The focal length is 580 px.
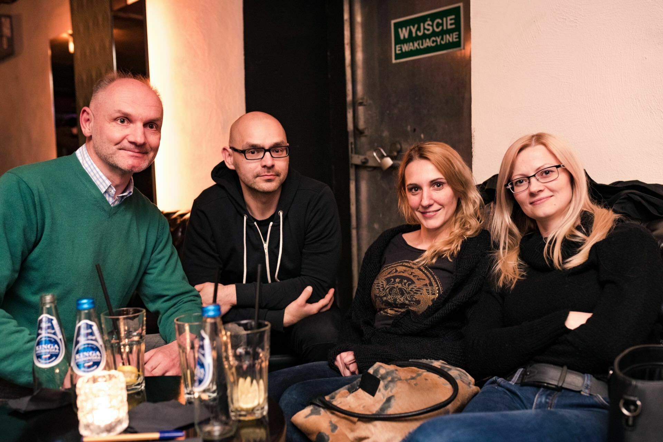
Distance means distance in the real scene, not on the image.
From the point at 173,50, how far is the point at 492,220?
8.23 ft

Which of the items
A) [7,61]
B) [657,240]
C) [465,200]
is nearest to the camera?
[657,240]

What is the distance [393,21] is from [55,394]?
119 inches

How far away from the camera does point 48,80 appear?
423 cm

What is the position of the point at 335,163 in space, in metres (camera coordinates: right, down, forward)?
(0.03, -0.40, 4.05)

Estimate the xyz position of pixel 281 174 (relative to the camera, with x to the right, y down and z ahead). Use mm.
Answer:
(-216, -199, 2490)

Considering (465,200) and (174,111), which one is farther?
(174,111)

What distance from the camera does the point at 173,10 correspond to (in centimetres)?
369

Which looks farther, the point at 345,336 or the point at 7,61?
the point at 7,61

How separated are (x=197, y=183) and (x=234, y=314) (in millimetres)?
1686

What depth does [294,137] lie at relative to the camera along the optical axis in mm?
3873

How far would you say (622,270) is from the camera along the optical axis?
162 centimetres

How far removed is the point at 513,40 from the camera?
238 centimetres

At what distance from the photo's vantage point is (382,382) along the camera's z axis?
156 centimetres

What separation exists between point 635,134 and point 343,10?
2.33 m

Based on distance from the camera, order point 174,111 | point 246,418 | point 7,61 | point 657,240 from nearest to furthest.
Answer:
point 246,418 → point 657,240 → point 174,111 → point 7,61

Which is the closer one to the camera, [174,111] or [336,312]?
[336,312]

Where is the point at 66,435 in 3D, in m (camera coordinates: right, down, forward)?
(-0.53, 0.43, 1.16)

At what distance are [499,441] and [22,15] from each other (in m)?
4.85

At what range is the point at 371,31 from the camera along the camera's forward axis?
3770 mm

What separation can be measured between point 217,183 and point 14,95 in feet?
10.1

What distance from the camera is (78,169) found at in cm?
188

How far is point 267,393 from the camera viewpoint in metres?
1.21
